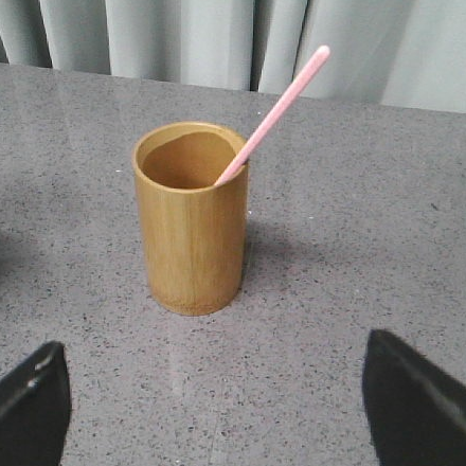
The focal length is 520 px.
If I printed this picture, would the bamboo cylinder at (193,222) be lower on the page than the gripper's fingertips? nope
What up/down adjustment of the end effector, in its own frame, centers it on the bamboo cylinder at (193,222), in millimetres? 42 mm down
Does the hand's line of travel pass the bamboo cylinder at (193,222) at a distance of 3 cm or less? nope
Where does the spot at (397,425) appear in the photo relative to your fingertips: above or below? below
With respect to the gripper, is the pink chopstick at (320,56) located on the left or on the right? right
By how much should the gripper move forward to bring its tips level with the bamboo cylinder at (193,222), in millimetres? 221 mm
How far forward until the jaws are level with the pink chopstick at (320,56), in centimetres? 19.8 cm
